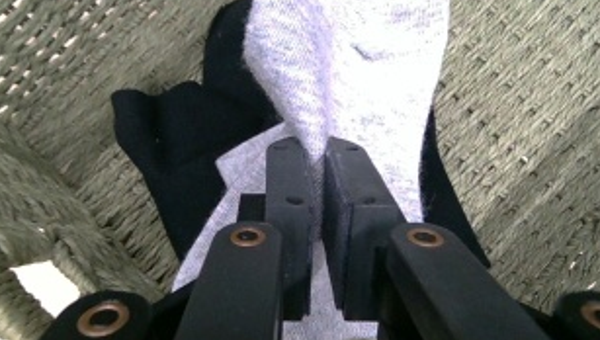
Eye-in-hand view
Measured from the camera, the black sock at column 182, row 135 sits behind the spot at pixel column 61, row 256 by 3.8 cm.
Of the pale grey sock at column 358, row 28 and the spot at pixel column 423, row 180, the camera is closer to the pale grey sock at column 358, row 28.
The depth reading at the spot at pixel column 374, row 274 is 8.6 cm.
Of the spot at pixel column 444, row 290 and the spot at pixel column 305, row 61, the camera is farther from the spot at pixel column 305, row 61.
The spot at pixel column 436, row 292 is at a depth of 6.3 cm.
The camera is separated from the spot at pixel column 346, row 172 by 9.8 cm.
